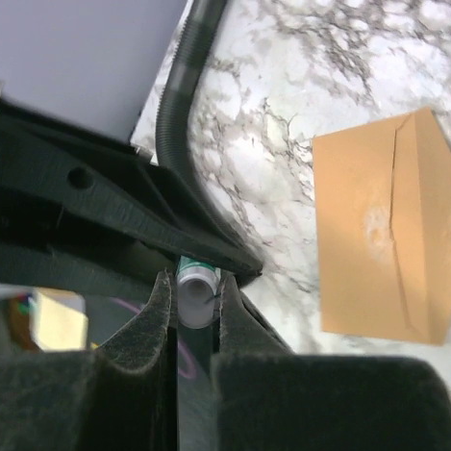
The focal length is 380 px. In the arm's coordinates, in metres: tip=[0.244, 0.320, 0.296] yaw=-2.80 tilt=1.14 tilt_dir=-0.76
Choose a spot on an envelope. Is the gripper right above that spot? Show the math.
Envelope: at (400, 216)
Spot straight below the gripper: (427, 267)
Gap right in the image ≈ -0.022 m
Gap up in the image ≈ 0.049 m
Image right, in the arm's axes = (cos(yaw), sin(yaw)) = (cos(-2.80), sin(-2.80)) = (-0.942, -0.335)
Image up, in the arm's axes = (-sin(yaw), cos(yaw)) = (0.335, -0.942)
Move = gap right · image right + gap up · image up = -0.022 · (-0.942, -0.335) + 0.049 · (0.335, -0.942) = (0.037, -0.039) m
Target = tip + move = (0.244, 0.320) + (0.037, -0.039) = (0.281, 0.281) m
Length of the move = √(0.037² + (-0.039)²) = 0.054 m
Lined up (within 0.02 m)? 0.054 ≥ 0.02, so no
